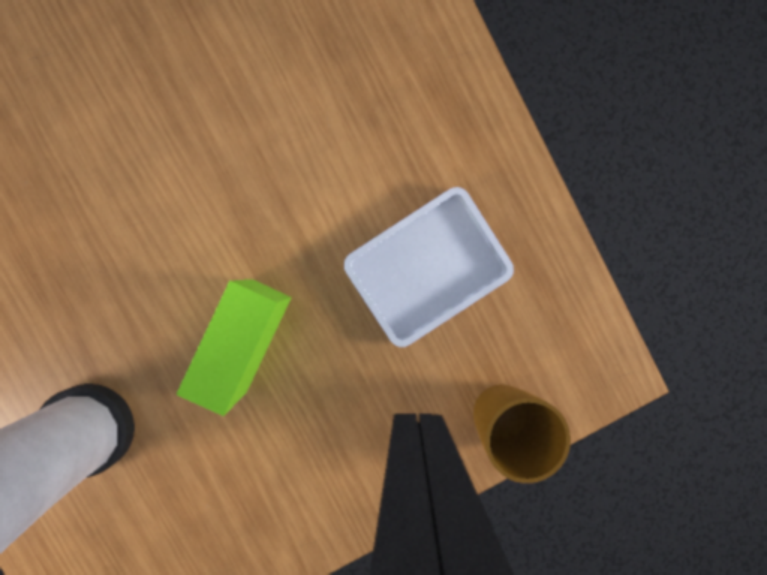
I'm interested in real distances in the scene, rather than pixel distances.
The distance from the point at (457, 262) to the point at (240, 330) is 22 cm.
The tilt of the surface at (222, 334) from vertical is 90 degrees.
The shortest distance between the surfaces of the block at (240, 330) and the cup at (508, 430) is 21 cm.
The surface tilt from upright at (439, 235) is 90 degrees.
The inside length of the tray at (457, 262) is 13 cm.
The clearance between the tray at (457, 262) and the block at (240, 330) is 6 cm.
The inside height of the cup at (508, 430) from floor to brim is 8 cm.
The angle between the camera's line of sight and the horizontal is 87 degrees.
